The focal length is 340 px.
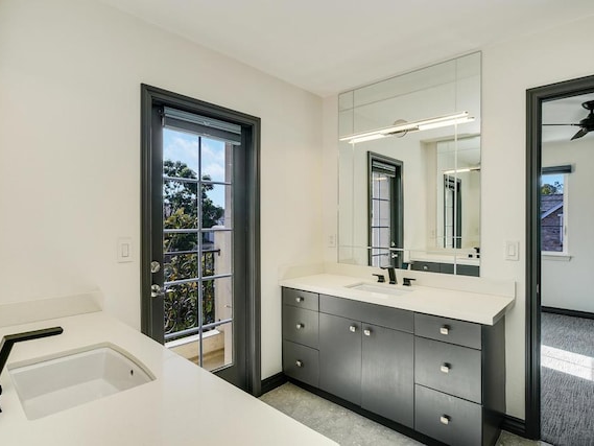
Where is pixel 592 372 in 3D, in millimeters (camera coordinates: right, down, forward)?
(2622, 1325, 3046)

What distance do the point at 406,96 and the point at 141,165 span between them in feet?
6.57

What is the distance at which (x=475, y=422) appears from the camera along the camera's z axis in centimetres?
183

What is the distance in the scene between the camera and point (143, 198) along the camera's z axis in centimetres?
196

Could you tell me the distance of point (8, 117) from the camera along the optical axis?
1.54m

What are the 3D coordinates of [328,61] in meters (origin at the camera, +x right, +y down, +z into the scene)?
(0.23, -1.19, 2.50)

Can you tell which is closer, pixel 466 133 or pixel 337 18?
pixel 337 18

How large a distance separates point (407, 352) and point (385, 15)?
6.51ft

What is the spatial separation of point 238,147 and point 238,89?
16.6 inches

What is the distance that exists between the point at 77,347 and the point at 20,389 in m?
0.19

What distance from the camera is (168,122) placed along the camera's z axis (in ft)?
6.98

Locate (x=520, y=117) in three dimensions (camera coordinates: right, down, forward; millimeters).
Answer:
(1410, -666, 2164)

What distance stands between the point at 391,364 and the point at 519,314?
86 cm

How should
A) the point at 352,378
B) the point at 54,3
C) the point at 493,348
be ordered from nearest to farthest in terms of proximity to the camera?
the point at 54,3
the point at 493,348
the point at 352,378

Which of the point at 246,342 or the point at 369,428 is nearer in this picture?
the point at 369,428

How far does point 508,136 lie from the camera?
2.21 metres

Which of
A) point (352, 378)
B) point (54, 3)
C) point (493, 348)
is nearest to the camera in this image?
point (54, 3)

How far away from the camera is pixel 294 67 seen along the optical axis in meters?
2.59

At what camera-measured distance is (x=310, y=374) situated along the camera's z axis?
8.60 feet

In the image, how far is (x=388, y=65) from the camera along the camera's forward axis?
2572 millimetres

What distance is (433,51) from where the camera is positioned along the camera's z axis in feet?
7.74

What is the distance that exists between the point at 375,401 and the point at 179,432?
5.95 ft
